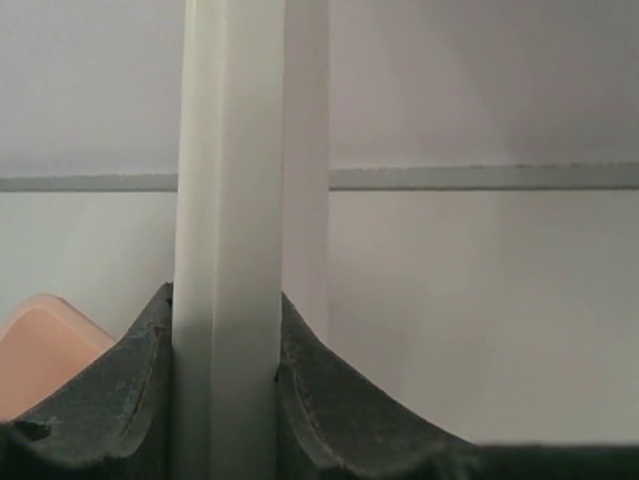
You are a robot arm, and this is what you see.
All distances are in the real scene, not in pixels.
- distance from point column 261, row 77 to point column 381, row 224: 45.7 cm.
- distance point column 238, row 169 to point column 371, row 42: 39.7 cm.
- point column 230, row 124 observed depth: 10.4 cm.
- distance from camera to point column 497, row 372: 45.8 cm.
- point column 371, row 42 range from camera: 47.6 cm.
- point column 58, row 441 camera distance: 6.7 cm.
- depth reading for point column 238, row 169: 10.3 cm.
